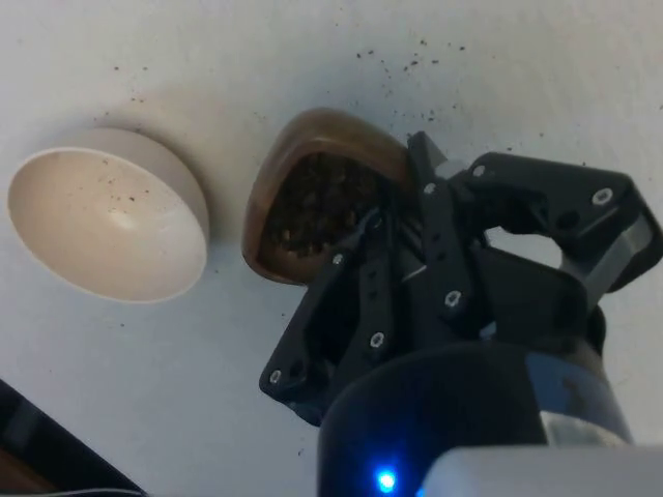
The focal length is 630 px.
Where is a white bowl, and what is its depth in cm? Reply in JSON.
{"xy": [105, 217], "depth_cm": 42.9}
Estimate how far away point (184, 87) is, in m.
0.36
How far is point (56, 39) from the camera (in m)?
0.35
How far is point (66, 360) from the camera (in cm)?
57.4
